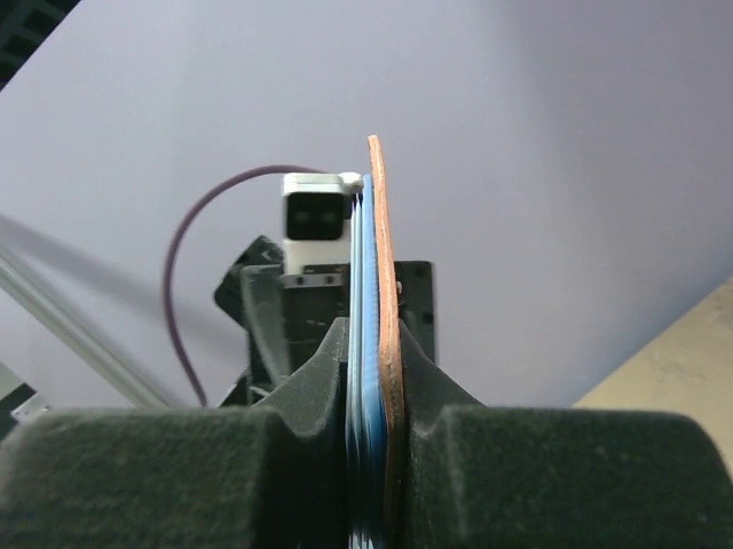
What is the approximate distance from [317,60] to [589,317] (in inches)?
21.93

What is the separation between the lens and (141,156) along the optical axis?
0.66 m

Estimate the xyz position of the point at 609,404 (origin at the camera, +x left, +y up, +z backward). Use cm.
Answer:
(-33.6, -17.7, -63.6)

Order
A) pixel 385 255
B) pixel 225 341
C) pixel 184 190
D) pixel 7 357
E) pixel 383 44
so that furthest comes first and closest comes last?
pixel 7 357 > pixel 225 341 > pixel 184 190 > pixel 383 44 > pixel 385 255

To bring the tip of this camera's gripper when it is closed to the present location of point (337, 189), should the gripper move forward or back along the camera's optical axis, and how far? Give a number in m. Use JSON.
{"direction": "forward", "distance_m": 0.138}

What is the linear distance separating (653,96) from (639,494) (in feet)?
2.51

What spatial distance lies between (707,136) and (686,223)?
0.13 metres

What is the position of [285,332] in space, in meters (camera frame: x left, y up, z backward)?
(0.056, -0.033, -0.284)

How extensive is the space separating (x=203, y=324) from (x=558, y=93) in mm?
638

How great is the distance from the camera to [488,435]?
0.117 feet

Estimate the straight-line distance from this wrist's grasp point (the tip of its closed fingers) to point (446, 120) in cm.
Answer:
56.1

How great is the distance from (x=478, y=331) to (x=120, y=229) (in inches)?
22.74

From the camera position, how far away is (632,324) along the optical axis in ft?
2.29

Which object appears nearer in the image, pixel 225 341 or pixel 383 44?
pixel 383 44

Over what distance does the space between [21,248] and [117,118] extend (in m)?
0.27

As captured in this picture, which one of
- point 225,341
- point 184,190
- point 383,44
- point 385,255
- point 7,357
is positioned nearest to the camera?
point 385,255

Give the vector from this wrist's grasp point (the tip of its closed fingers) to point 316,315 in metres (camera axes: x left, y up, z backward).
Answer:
(0.035, -0.006, -0.134)

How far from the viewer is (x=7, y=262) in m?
0.69

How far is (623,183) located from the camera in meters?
0.66

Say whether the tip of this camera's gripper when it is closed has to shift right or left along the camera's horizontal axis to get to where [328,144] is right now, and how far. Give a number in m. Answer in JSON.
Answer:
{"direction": "left", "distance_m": 0.065}

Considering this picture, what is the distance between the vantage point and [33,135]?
65.9 centimetres

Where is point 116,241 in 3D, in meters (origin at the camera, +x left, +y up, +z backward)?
(0.400, 0.060, -0.692)

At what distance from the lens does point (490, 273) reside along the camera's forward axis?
0.69 metres

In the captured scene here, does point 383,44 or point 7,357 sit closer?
point 383,44

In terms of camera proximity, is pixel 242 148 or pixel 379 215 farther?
pixel 242 148

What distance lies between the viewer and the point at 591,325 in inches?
27.60

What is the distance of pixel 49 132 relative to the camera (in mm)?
656
